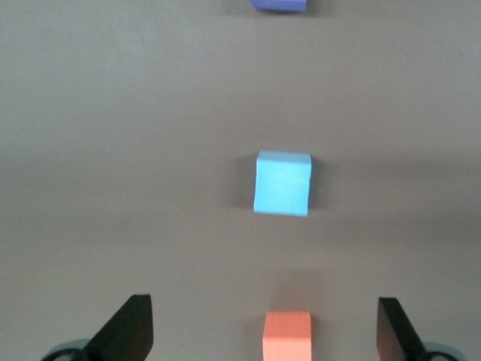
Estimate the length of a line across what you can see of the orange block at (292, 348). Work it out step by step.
Actual span: about 6.2 cm
Edge pixels: (262, 348), (311, 348)
Span in the image = 311 - 262 = 49 px
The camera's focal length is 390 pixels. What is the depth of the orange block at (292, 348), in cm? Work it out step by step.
Depth = focal length * actual span / span in the image = 390 * 6.2 / 49 = 49.3 cm
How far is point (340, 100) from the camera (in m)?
0.47
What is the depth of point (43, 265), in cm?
51.5
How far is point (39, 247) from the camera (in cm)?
51.0
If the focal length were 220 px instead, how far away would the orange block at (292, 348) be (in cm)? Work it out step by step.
Depth = focal length * actual span / span in the image = 220 * 6.2 / 49 = 27.8 cm
